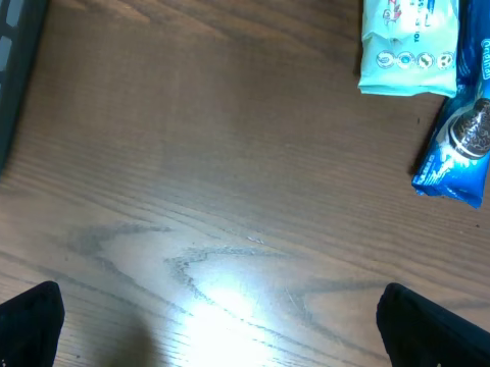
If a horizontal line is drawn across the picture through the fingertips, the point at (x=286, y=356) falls below it.
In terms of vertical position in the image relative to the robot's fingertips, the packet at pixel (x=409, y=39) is further up.
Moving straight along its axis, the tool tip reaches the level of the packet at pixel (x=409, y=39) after 21.2 centimetres.
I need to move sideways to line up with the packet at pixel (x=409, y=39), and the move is 15.2 centimetres right.
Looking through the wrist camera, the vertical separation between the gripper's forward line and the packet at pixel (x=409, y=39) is 6.1 centimetres up.
